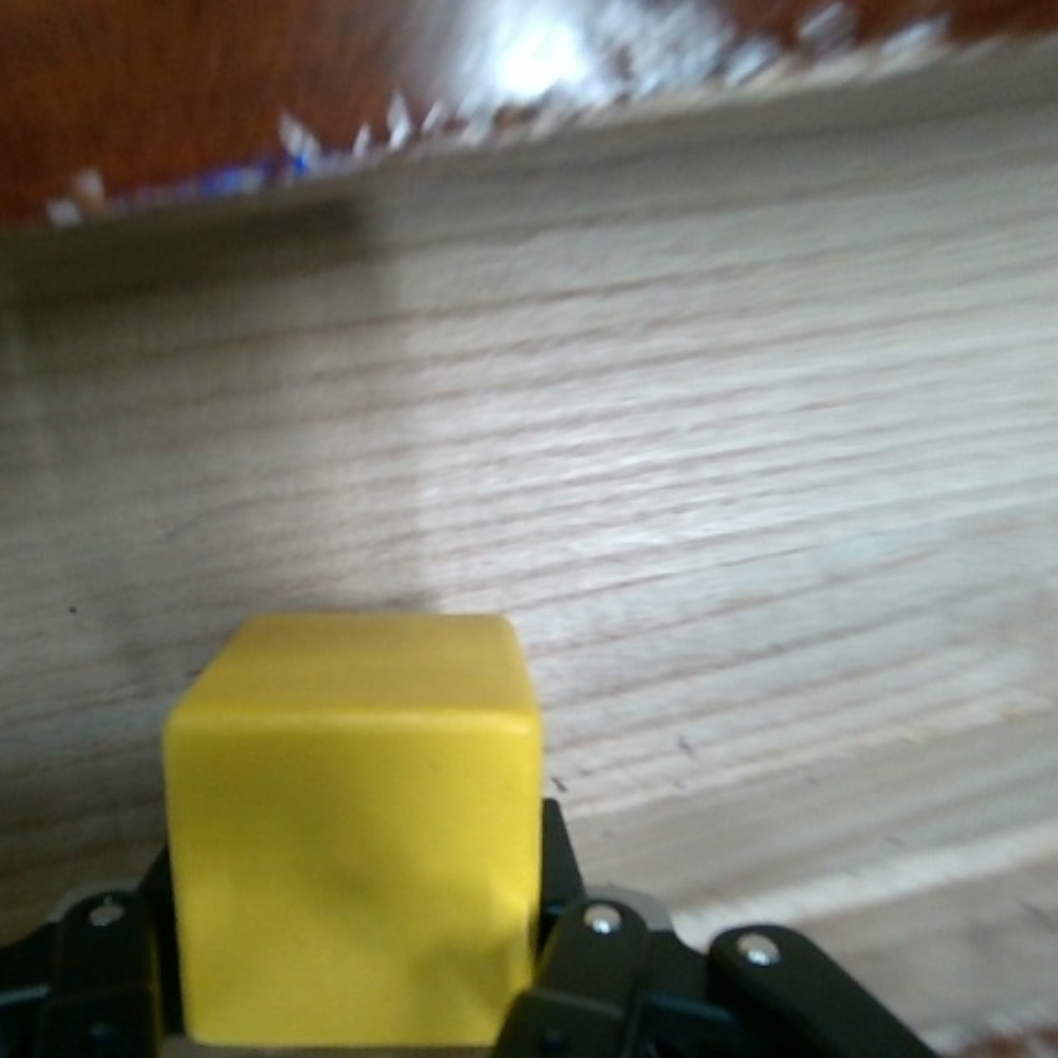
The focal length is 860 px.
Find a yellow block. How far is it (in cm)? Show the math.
Location: (353, 754)
Edges: (170, 830), (538, 830)
Apparent span = 538 - 170 = 368 px
Actual span ≈ 5.0 cm
Distance = focal length * actual span / apparent span = 860 * 5.0 / 368 = 11.7 cm
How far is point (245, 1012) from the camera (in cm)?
11.8
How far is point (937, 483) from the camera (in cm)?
20.5
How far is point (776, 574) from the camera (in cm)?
20.3
